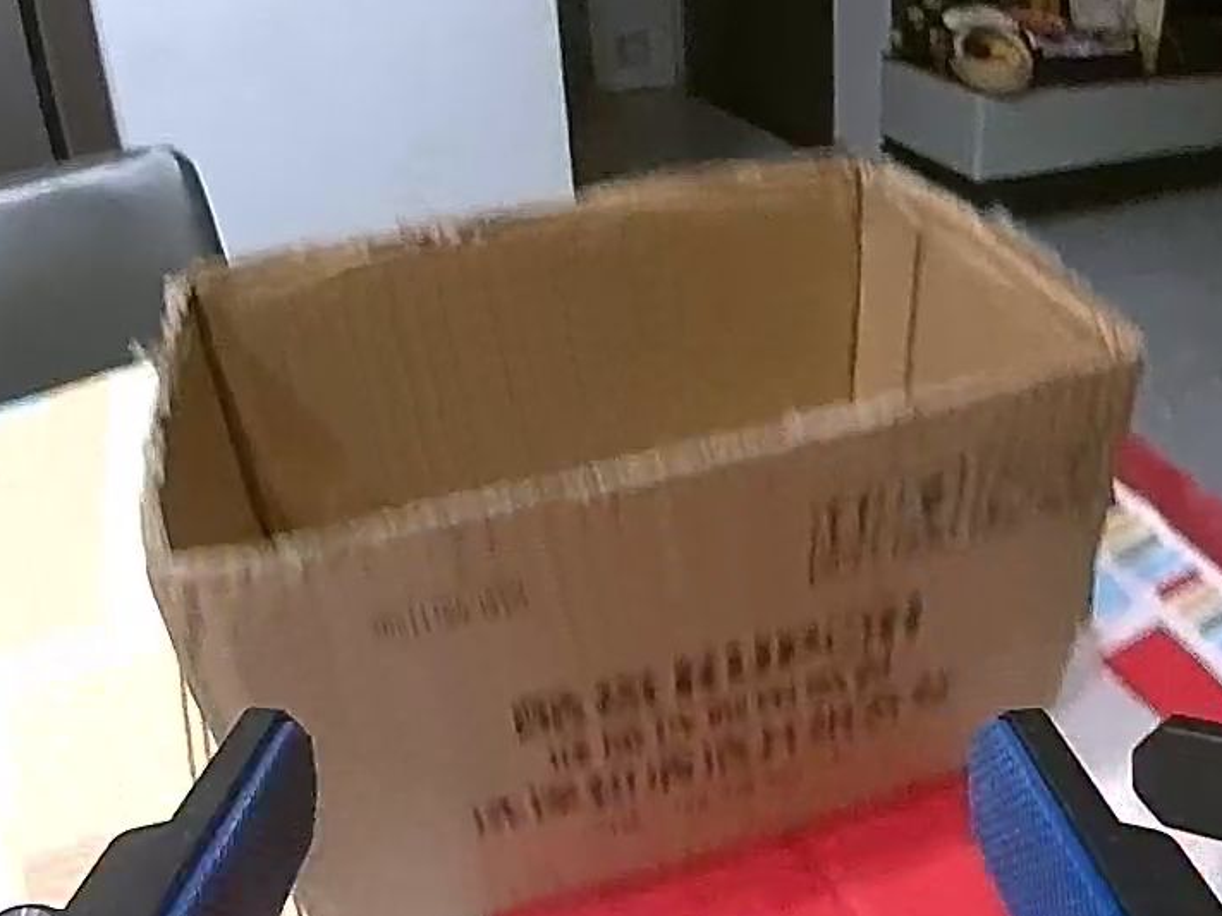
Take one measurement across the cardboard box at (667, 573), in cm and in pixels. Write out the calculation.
True span ≈ 20.2 cm
Edge pixels: (591, 191), (721, 843)
Span in the image = √((721 - 591)² + (843 - 191)²) = 665 px
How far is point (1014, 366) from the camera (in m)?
0.296
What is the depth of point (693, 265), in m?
0.349
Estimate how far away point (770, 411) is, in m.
0.391
